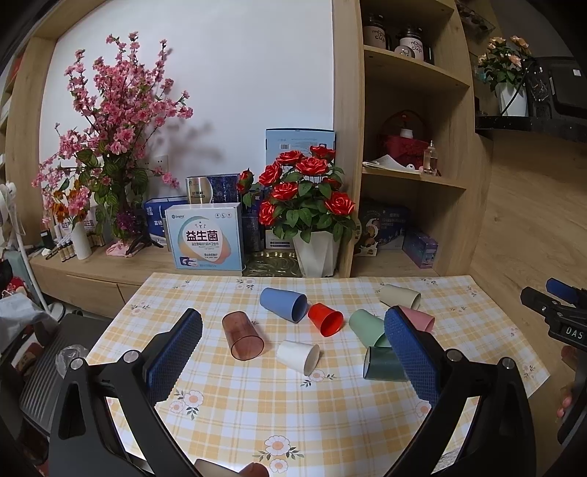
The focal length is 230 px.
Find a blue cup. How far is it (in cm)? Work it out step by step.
Pixel: (283, 303)
Opposite edges: (278, 316), (289, 290)
Apparent size = √((289 - 278)² + (316 - 290)²) = 28 px
Physical size ≈ 6.8 cm
Depth = focal length · physical size / apparent size = 230 · 6.8 / 28 = 55.9 cm
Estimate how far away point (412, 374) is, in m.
0.07
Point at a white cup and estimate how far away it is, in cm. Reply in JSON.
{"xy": [298, 356], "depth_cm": 36.8}
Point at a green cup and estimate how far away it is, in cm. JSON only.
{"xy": [367, 326], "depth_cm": 43.5}
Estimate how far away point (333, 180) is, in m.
0.59
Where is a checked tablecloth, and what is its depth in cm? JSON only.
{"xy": [256, 414], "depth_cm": 29.9}
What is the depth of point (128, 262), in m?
0.81
